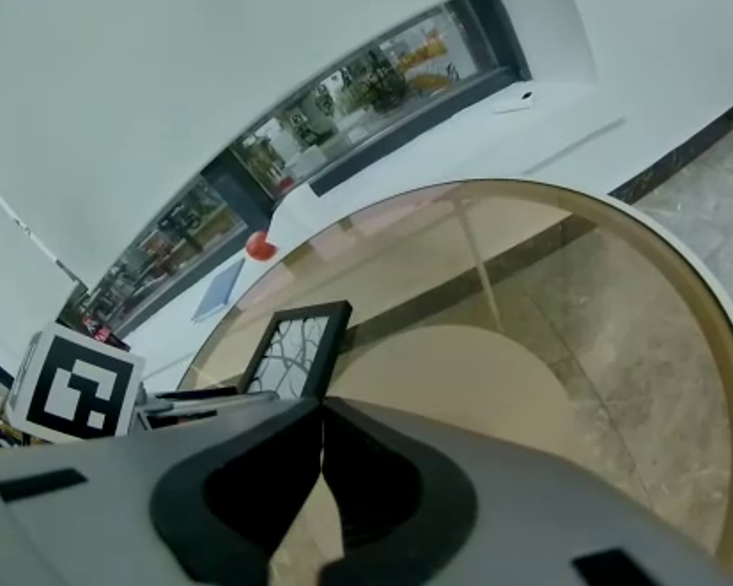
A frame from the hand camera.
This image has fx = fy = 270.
is the spot at pixel column 147, row 183 behind the spot at pixel column 123, row 323 depth-wise
=> no
How far does the camera sit from the spot at pixel column 231, row 225? Tell me briefly.
=> Somewhere near 94.1 cm.
Check whether the distance from the camera to the spot at pixel column 514, row 57 exceeds 30 cm.
=> yes
